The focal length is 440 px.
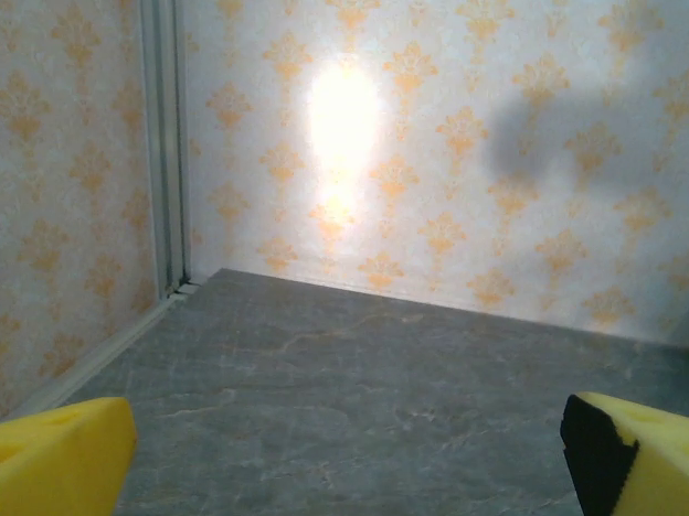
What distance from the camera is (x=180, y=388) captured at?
376 mm

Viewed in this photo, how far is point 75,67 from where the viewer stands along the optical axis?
40.4 cm

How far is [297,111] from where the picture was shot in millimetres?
525

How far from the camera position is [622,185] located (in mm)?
489

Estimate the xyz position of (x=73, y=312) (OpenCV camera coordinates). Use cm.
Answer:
(-28.4, 5.7, 45.0)

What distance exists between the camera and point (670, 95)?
1.480ft

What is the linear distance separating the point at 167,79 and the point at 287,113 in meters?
0.146

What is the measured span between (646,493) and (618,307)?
0.551 meters

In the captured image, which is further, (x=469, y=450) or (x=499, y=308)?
(x=499, y=308)

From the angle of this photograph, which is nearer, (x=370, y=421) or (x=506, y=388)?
(x=370, y=421)

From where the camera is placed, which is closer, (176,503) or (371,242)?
(176,503)

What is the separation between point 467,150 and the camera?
50.6 cm

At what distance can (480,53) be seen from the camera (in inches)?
18.47

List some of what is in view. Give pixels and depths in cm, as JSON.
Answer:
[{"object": "back wall", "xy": [435, 157], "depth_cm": 51.5}]

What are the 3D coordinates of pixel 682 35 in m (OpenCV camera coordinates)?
(0.338, -0.222, 0.432)

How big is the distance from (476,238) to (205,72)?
15.41 inches

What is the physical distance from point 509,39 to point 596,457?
482 millimetres

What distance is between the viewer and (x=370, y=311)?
1.764 feet
